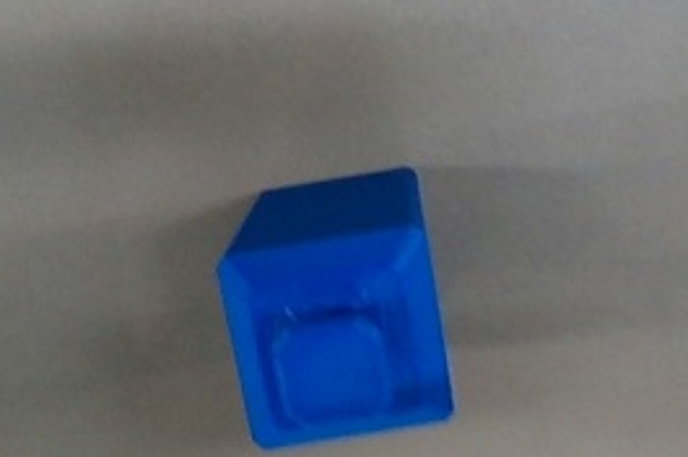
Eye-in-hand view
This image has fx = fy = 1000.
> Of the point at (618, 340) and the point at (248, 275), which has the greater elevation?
The point at (248, 275) is higher.
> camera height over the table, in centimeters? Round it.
The camera is at 27 cm.
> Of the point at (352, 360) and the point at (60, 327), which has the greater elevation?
It's the point at (352, 360).
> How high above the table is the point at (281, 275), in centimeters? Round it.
It's 7 cm up.
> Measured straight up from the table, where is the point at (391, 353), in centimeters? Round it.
It's 7 cm up.
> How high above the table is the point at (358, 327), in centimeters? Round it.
Its height is 7 cm.
